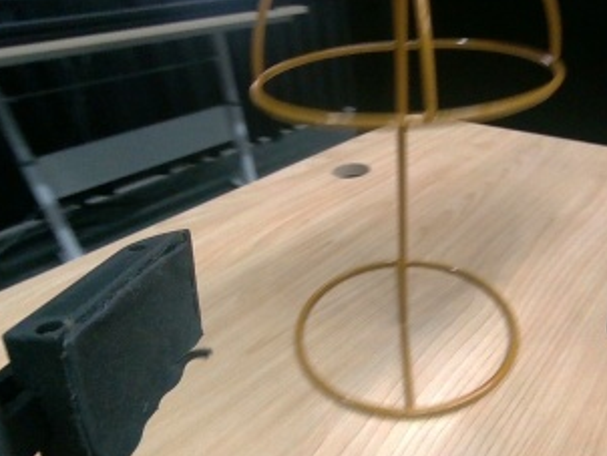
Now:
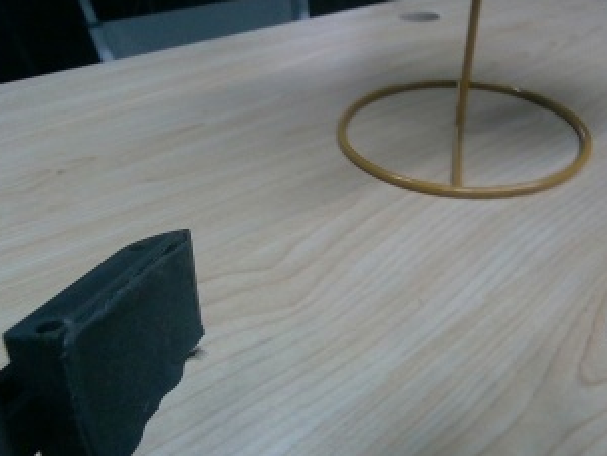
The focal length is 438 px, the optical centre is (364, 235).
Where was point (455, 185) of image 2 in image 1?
[409, 405]
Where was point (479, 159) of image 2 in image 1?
[426, 362]
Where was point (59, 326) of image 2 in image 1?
on the gripper
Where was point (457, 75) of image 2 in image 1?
[393, 254]
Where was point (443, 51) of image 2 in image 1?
[377, 217]
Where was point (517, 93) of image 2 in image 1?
[449, 270]
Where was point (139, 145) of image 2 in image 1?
hidden
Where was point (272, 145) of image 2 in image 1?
[236, 370]
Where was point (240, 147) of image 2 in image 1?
[206, 377]
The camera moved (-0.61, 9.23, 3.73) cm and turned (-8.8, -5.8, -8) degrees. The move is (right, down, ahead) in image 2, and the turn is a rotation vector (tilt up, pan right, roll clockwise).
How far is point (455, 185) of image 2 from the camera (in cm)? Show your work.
Same point in image 1: (409, 405)
Lens distortion: small
Without the rotation = (409, 405) rotated by (8.8, 5.8, 8) degrees = (432, 341)
Parallax in y = 341 - 185 = 156 px
Pixels from centre = 341 - 235 = 106 px
Depth = (focal length · move down - pixels from centre · move ahead) / parallax = (438 · 9.23 - 106 · 3.73) / 156 = (4042.74 - 395.38) / 156 = 3647.36 / 156 = 23.4 cm
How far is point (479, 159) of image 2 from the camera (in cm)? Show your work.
Same point in image 1: (426, 362)
Lens distortion: small
Without the rotation = (426, 362) rotated by (8.8, 5.8, 8) degrees = (456, 304)
Parallax in y = 304 - 159 = 145 px
Pixels from centre = 304 - 235 = 69 px
Depth = (focal length · move down - pixels from centre · move ahead) / parallax = (438 · 9.23 - 69 · 3.73) / 145 = (4042.74 - 257.37) / 145 = 3785.37 / 145 = 26.1 cm
